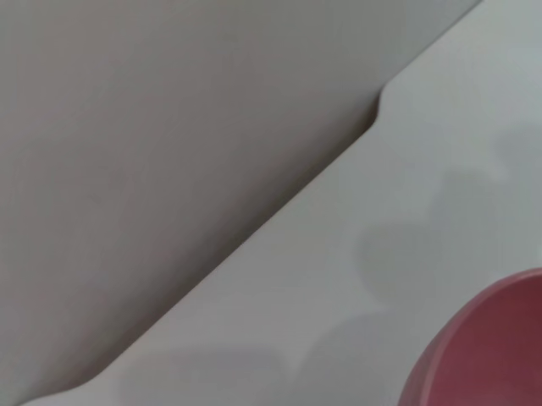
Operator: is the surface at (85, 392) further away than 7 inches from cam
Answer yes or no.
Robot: Yes
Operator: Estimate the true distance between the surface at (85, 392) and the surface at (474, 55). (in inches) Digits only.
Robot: 17.6
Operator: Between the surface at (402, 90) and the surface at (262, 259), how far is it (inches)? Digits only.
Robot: 8.6
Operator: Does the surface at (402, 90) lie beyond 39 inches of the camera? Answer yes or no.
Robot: No
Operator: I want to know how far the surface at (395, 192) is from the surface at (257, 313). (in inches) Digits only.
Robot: 5.8
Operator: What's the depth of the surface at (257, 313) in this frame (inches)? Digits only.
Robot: 14.2
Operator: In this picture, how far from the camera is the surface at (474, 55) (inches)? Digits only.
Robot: 19.8
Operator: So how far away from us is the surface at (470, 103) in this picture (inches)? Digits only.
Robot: 18.2
